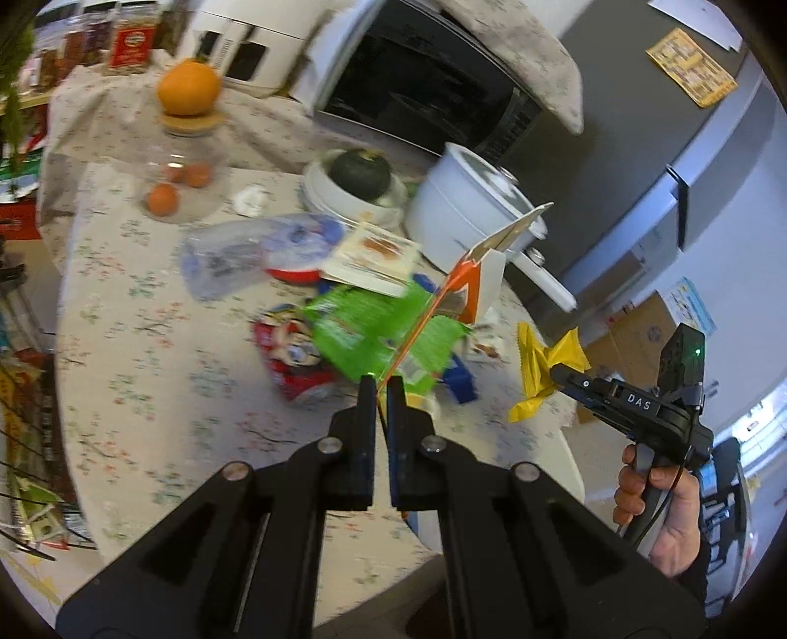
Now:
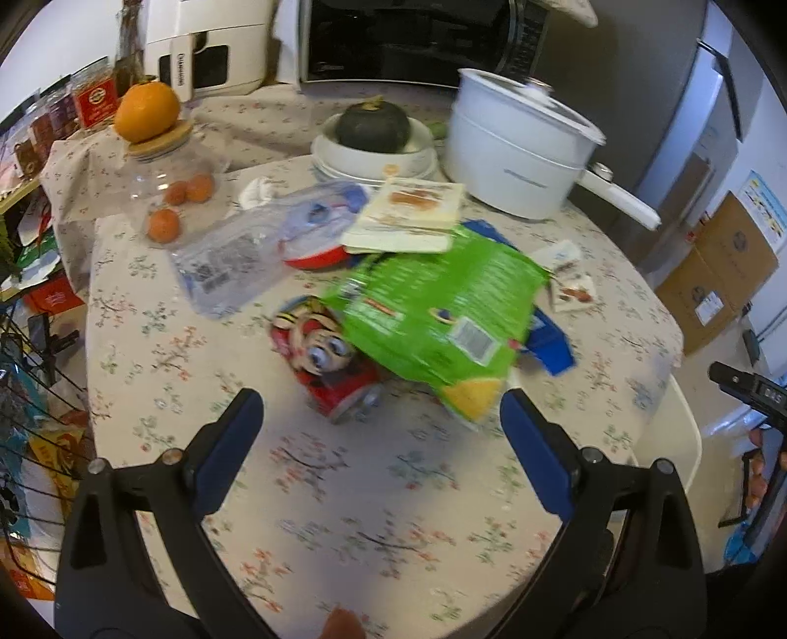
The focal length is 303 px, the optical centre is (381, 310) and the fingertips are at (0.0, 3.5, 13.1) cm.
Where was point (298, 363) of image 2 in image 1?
[277, 354]
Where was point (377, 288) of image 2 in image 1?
[343, 312]
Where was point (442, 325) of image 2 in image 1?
[387, 350]
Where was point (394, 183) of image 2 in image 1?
[366, 228]
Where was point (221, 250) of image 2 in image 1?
[233, 248]
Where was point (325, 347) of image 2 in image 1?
[302, 347]
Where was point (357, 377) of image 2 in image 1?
[318, 375]
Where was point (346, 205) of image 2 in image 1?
[320, 233]
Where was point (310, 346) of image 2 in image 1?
[289, 343]
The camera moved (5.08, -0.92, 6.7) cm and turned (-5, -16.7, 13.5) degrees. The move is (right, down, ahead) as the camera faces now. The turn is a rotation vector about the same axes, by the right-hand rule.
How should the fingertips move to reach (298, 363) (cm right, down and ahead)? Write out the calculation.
In image 1: (277, 354)
Lens distortion: small
With the camera's turn undone = (277, 354) rotated by (5, 16.7, -13.5) degrees = (378, 337)
Parallax in x = 378 - 298 = 80 px
Pixels from centre = 378 - 381 = -3 px
Depth = (focal length * move right - pixels from centre * move ahead) / parallax = (303 * 5.08 - (-3) * 6.7) / 80 = (1539.24 - (-20.1)) / 80 = 1559.34 / 80 = 19.5 cm
Right of the camera ~ -5.5 cm
Down from the camera ~ 3.5 cm
From the fingertips = (right, down, depth) - fingertips = (-5.5, 3.5, 19.5) - (0.0, 3.5, 13.1) = (-5.5, 0.0, 6.4) cm
Would the fingertips close on that exact spot? no
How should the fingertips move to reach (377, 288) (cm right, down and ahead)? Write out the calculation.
In image 1: (343, 312)
Lens distortion: small
With the camera's turn undone = (343, 312) rotated by (5, 16.7, -13.5) degrees = (430, 284)
Parallax in x = 430 - 377 = 53 px
Pixels from centre = 430 - 381 = 49 px
Depth = (focal length * move right - pixels from centre * move ahead) / parallax = (303 * 5.08 - 49 * 6.7) / 53 = (1539.24 - 328.3) / 53 = 1210.94 / 53 = 22.8 cm
Right of the camera = (x - centre x) * depth / focal length = (377 - 381) * 22.8 / 303 = -0.3 cm
Down from the camera = (y - centre y) * depth / focal length = (288 - 310) * 22.8 / 303 = -1.7 cm
From the fingertips = (right, down, depth) - fingertips = (-0.3, -1.7, 22.8) - (0.0, 3.5, 13.1) = (-0.3, -5.2, 9.7) cm
Would the fingertips close on that exact spot? no
